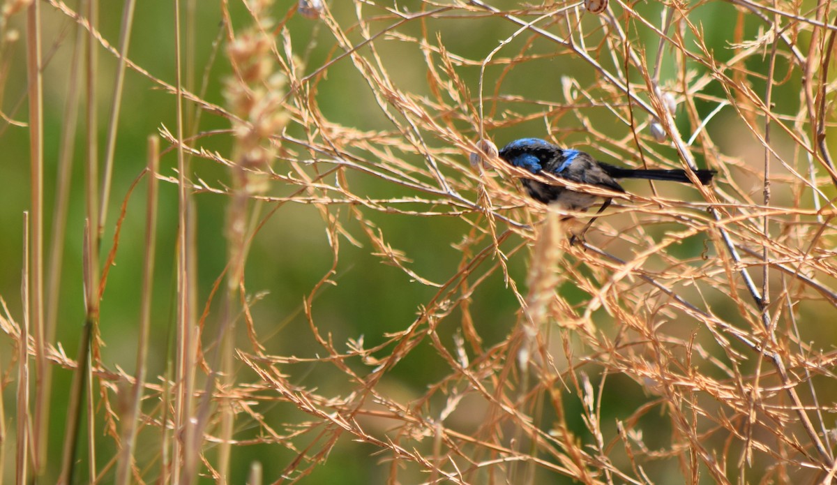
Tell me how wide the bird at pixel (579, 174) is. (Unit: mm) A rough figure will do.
~54 mm
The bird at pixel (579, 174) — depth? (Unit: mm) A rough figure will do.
~687 mm
